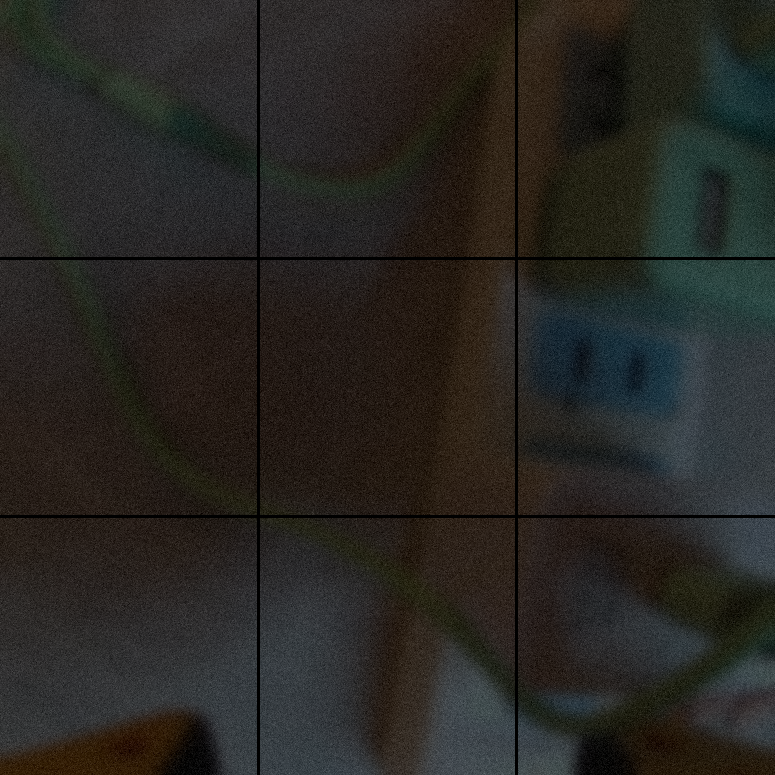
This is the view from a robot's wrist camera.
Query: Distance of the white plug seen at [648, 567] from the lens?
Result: 3.7 inches
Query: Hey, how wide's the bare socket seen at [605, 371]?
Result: 0.6 inches
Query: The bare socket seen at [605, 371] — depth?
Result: 5.4 inches
